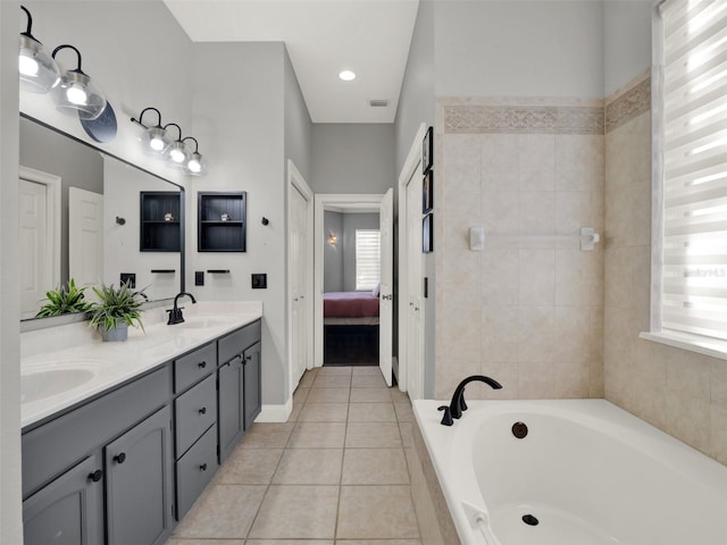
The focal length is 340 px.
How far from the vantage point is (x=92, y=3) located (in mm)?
1713

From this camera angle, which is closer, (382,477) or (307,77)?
(382,477)

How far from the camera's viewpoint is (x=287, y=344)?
9.21ft

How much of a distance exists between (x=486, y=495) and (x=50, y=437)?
1548mm

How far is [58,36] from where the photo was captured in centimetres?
152

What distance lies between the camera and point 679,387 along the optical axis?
1.37 m

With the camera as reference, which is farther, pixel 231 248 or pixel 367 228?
pixel 367 228

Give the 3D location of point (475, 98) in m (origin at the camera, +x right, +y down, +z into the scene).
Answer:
(0.60, -0.93, 1.85)

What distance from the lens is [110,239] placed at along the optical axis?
72.2 inches

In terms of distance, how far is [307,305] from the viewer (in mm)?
3854

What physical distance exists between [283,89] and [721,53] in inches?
97.3

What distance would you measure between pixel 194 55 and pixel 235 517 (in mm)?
3128

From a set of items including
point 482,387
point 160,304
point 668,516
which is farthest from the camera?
point 160,304

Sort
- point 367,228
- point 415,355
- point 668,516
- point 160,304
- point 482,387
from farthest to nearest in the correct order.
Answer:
point 367,228 → point 415,355 → point 160,304 → point 482,387 → point 668,516

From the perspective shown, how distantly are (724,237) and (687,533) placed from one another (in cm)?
100

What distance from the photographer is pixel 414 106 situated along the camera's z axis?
8.23 ft

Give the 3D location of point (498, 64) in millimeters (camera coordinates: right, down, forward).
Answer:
(722, -1118, 1850)

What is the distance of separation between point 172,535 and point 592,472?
1881mm

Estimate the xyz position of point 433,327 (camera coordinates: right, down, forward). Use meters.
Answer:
(0.40, 0.31, 1.96)

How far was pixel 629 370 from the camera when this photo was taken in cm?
166

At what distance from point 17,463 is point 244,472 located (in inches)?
68.2

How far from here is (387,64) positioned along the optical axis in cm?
294

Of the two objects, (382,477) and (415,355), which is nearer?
(382,477)
